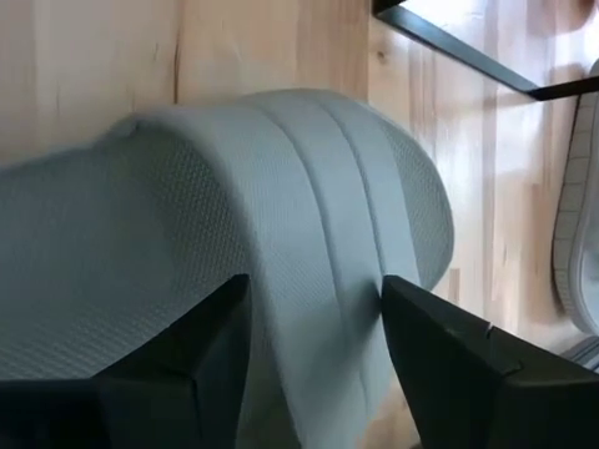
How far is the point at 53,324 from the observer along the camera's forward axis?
0.106 meters

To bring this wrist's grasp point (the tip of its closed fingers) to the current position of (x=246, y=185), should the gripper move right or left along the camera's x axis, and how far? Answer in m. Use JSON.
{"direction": "left", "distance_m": 0.019}

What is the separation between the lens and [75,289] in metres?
0.110

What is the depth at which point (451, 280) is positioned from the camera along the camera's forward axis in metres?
0.243

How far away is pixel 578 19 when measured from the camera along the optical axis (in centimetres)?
36.8

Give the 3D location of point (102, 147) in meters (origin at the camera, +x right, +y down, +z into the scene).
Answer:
(-0.055, -0.022, 0.112)

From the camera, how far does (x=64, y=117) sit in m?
0.112

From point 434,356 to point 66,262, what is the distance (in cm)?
9.5

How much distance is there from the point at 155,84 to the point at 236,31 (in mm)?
38

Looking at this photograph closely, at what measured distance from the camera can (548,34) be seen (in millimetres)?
326

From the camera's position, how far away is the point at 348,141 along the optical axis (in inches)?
4.48

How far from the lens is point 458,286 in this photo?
249 mm

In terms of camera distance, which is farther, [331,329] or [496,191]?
[496,191]

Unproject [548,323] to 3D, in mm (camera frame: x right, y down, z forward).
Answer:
(212, 84, 351)

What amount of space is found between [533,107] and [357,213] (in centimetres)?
27.2

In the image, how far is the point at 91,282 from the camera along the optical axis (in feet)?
0.367

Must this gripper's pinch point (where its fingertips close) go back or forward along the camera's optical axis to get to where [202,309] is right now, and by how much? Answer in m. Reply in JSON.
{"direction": "back", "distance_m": 0.029}

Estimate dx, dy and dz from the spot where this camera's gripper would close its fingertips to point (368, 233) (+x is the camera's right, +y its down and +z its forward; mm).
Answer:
(12, -15, 4)

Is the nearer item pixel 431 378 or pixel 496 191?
pixel 431 378

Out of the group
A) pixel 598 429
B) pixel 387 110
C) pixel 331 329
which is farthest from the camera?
pixel 387 110

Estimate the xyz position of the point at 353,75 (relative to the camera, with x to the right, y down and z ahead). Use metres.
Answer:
(0.024, -0.067, 0.183)

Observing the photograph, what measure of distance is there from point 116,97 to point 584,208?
364mm

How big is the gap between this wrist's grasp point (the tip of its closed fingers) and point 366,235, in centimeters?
1.9

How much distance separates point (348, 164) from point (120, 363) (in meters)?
0.075

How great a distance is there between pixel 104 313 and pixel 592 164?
0.389 meters

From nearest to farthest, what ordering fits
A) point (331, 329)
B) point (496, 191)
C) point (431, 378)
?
point (431, 378) → point (331, 329) → point (496, 191)

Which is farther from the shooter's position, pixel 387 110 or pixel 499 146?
pixel 499 146
